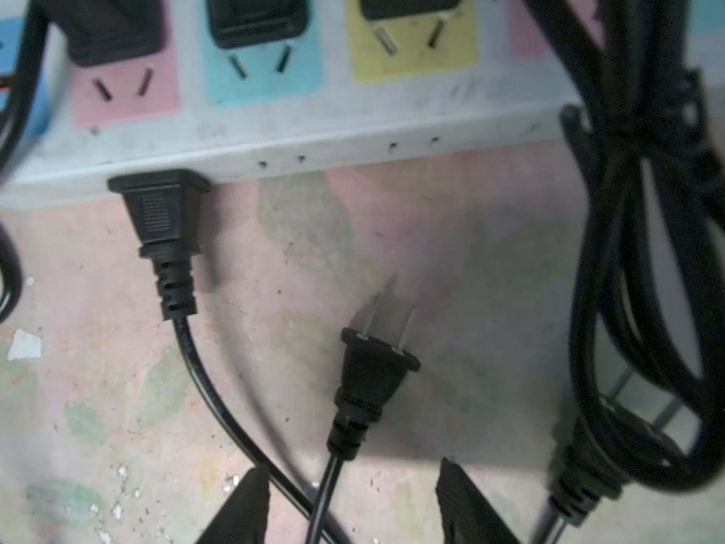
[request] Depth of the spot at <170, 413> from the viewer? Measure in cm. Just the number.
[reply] 12.9
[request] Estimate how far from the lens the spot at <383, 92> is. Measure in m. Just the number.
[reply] 0.095
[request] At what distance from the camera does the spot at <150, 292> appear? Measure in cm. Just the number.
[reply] 12.9
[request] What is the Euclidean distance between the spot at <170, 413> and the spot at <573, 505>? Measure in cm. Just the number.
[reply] 14.9
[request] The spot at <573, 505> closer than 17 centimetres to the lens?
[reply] yep
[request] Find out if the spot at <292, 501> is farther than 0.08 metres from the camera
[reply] yep
